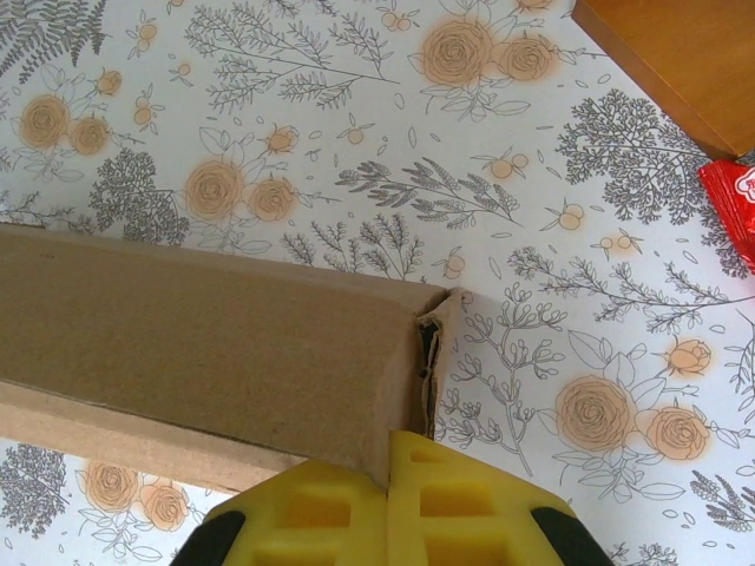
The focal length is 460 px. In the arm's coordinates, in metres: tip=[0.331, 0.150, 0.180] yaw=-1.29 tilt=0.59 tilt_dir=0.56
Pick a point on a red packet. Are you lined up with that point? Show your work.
Red packet: at (727, 179)
Spot straight below the gripper: (438, 384)
Offset right in the image ≈ 0.149 m
Offset up in the image ≈ 0.101 m
Image right, in the arm's axes = (cos(yaw), sin(yaw)) = (cos(-1.29), sin(-1.29)) = (0.277, -0.961)
Image up, in the arm's axes = (-sin(yaw), cos(yaw)) = (0.961, 0.277)
Move = offset right × image right + offset up × image up = 0.149 × (0.277, -0.961) + 0.101 × (0.961, 0.277) = (0.138, -0.115) m
Target = tip + move = (0.331, 0.150) + (0.138, -0.115) = (0.469, 0.035) m
Length of the move = √(0.138² + (-0.115)²) = 0.180 m
Lined up (within 0.02 m)? 0.180 ≥ 0.02, so no
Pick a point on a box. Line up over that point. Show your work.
Box: at (688, 50)
Spot straight below the gripper: (438, 384)
Offset right in the image ≈ 0.135 m
Offset up in the image ≈ 0.169 m
Image right, in the arm's axes = (cos(yaw), sin(yaw)) = (cos(-1.29), sin(-1.29)) = (0.277, -0.961)
Image up, in the arm's axes = (-sin(yaw), cos(yaw)) = (0.961, 0.277)
Move = offset right × image right + offset up × image up = 0.135 × (0.277, -0.961) + 0.169 × (0.961, 0.277) = (0.200, -0.083) m
Target = tip + move = (0.331, 0.150) + (0.200, -0.083) = (0.531, 0.067) m
Length of the move = √(0.200² + (-0.083)²) = 0.217 m
Lined up to begin with (within 0.02 m)? 0.217 ≥ 0.02, so no
